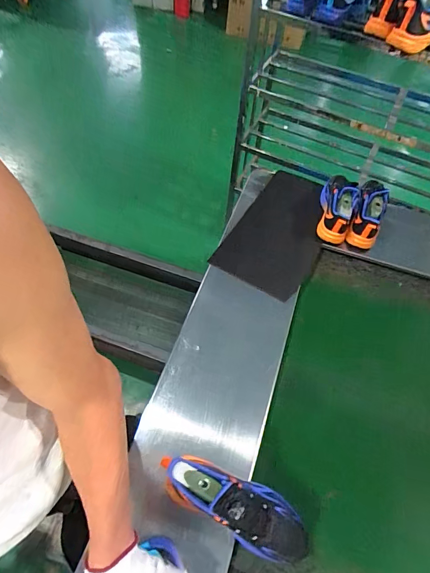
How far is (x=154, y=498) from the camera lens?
66.1 centimetres

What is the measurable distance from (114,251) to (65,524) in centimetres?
95.1

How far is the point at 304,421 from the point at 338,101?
3.581 ft

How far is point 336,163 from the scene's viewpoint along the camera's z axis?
1.378m

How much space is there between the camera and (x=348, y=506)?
687mm

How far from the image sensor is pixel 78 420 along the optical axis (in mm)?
378

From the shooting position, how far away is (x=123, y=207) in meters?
2.127

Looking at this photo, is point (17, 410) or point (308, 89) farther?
point (308, 89)

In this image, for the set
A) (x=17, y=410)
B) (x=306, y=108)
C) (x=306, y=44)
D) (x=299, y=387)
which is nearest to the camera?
(x=17, y=410)

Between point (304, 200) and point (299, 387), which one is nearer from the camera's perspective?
point (299, 387)

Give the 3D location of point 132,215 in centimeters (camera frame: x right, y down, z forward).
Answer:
(-49.4, -42.4, 211.7)

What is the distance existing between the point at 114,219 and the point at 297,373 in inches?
64.06

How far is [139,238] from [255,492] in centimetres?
170.6

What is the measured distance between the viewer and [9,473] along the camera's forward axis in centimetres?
38.7

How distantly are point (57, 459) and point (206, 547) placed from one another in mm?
338

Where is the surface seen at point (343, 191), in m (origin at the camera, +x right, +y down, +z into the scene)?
(0.336, -0.250, 0.929)

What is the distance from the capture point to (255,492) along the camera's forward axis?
60.8 cm

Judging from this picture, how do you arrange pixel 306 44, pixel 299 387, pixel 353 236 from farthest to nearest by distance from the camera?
pixel 306 44 → pixel 353 236 → pixel 299 387

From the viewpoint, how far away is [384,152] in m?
1.410

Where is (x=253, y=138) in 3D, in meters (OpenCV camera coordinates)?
(0.159, -0.603, 1.448)

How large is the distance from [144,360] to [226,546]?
2.666 feet

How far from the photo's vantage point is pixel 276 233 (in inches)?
40.22

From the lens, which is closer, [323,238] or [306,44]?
[323,238]
